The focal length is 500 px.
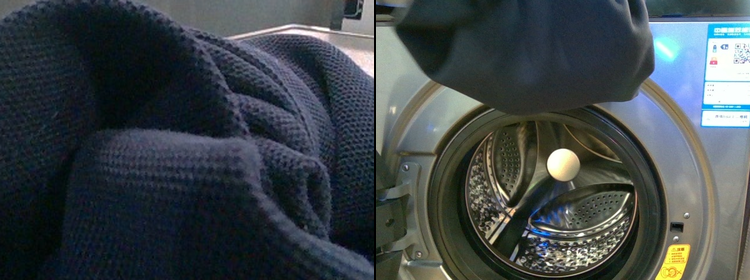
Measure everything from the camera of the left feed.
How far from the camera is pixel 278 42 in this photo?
9.7 centimetres

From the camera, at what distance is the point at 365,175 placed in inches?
3.30

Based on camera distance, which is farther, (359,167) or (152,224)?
(359,167)

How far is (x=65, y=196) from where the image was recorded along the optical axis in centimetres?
6.6

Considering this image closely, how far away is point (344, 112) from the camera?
0.089 metres

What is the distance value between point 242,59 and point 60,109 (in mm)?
29

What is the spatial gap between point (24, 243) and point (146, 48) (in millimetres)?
31

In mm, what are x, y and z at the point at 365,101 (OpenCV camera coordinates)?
(31, -7, 89)

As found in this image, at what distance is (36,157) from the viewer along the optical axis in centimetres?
6.3

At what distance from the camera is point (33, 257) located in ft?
0.222

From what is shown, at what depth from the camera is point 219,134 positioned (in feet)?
0.214

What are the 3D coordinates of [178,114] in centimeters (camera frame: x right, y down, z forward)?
(-0.1, -0.4, 6.8)

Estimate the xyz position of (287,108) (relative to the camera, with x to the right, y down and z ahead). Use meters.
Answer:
(0.015, -0.005, 0.074)

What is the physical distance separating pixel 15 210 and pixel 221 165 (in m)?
0.028

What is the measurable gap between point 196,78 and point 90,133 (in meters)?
0.016

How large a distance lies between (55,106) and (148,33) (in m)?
0.015

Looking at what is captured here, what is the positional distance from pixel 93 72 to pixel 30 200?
0.019m

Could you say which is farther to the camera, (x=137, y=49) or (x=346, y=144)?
(x=346, y=144)

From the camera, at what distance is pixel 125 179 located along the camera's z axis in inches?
2.38

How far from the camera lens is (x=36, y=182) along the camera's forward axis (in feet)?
0.210
